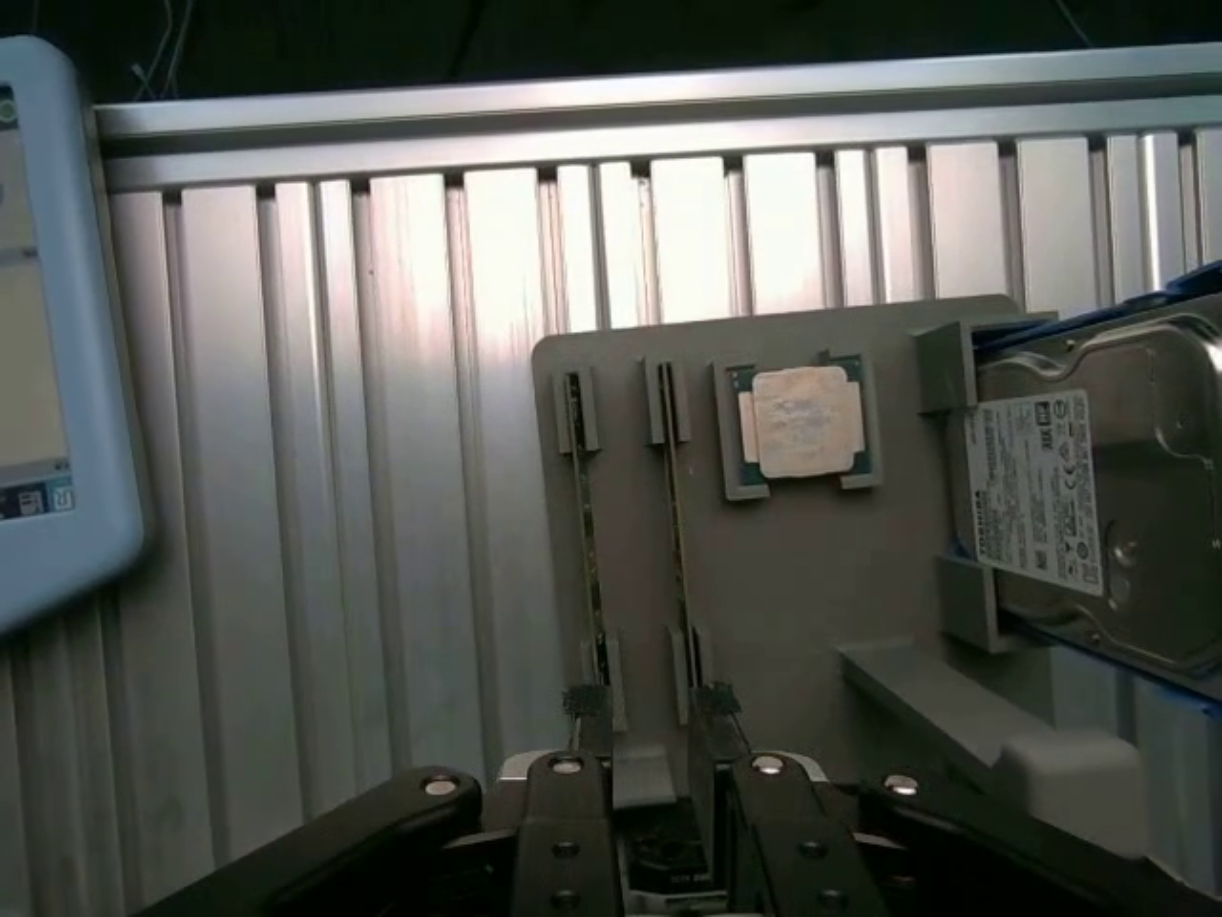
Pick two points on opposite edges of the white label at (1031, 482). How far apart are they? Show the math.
Physical size: about 6.2 cm
Opposite edges: (1024, 397), (1040, 580)
Apparent size = sqrt((1040 - 1024)^2 + (580 - 397)^2) = 184 px
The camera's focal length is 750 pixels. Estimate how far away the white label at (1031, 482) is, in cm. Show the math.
Depth = focal length * physical size / apparent size = 750 * 6.2 / 184 = 25.3 cm
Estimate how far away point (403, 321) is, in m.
0.318
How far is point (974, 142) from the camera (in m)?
0.325
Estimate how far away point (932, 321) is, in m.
0.318
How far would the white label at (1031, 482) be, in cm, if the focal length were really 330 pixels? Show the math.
Depth = focal length * physical size / apparent size = 330 * 6.2 / 184 = 11.1 cm
